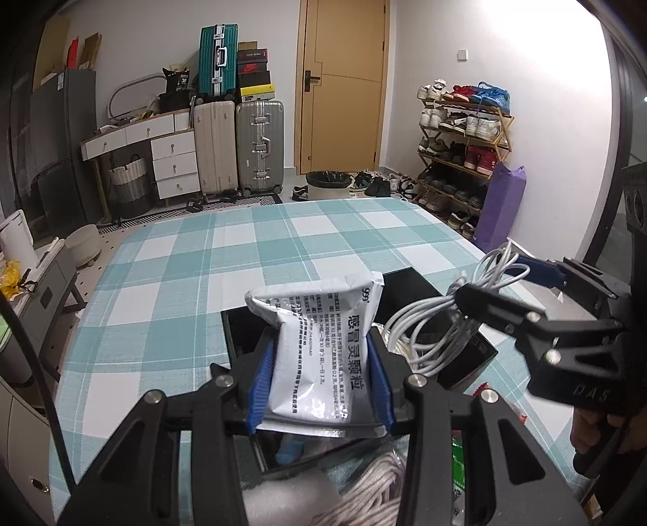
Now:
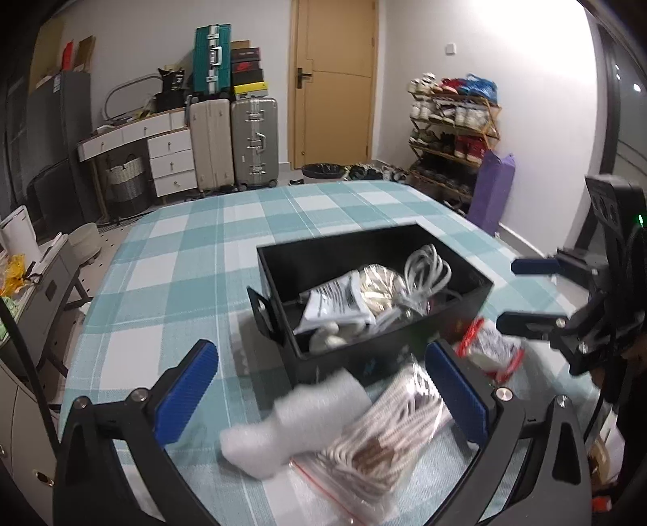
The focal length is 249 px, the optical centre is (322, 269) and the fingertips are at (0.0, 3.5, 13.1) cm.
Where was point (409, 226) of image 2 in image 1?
[404, 271]
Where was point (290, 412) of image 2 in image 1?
[257, 508]
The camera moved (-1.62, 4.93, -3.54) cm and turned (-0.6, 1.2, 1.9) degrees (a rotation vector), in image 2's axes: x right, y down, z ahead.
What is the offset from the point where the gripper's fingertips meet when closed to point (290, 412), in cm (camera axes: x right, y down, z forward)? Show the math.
In image 1: (257, 508)
Lens distortion: too large to triangulate
Depth by eye ≈ 12.3 cm
Right of the camera ≈ -1.8 cm
Down from the camera ≈ 8.1 cm
Offset = (right, down, depth) - fingertips = (-1.8, 8.1, 12.3) - (0.0, 3.5, 13.1) = (-1.8, 4.6, -0.8) cm
Would closing now pinch that exact spot? no
